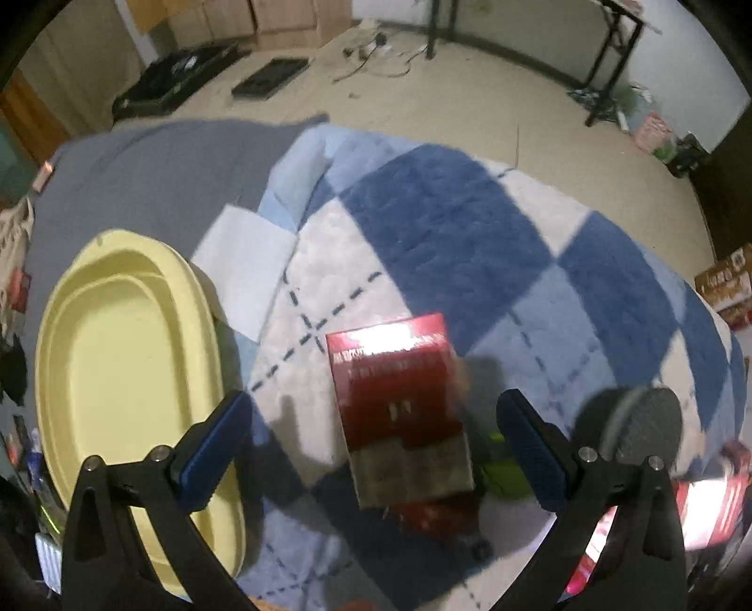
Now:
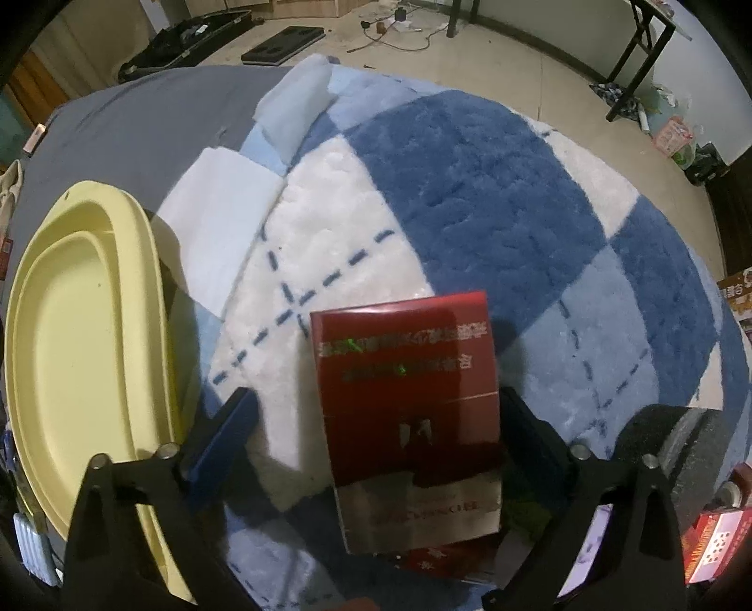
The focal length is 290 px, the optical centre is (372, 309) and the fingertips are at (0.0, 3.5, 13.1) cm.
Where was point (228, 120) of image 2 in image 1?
[242, 178]
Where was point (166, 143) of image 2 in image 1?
[188, 196]
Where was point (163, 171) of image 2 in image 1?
[189, 223]
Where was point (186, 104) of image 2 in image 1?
[201, 159]
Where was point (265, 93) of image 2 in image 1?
[274, 162]
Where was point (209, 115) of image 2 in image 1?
[223, 172]
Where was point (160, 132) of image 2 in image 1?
[180, 185]
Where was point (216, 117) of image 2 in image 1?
[230, 175]
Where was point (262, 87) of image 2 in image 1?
[269, 149]
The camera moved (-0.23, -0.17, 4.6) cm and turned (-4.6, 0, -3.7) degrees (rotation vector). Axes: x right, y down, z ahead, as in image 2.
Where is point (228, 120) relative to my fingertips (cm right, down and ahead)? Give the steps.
Match in image 1: (242, 178)
Lens distortion: too large to triangulate
Estimated depth: about 14.3 cm
Right of the camera: about -9.5 cm
Down from the camera: about -12.5 cm
Offset = (right, down, depth) - fingertips = (-9.5, -12.5, 14.3) - (0.0, 3.5, 13.1) = (-9.5, -16.0, 1.2) cm
Would the fingertips close on that exact spot? no
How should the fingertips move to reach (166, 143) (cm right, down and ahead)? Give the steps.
Match in image 1: (188, 196)
Lens distortion: too large to triangulate
Estimated depth: about 14.2 cm
Right of the camera: about -14.8 cm
Down from the camera: about -12.0 cm
Offset = (right, down, depth) - fingertips = (-14.8, -12.0, 14.2) - (0.0, 3.5, 13.1) = (-14.8, -15.5, 1.1) cm
Would the fingertips close on that exact spot? no
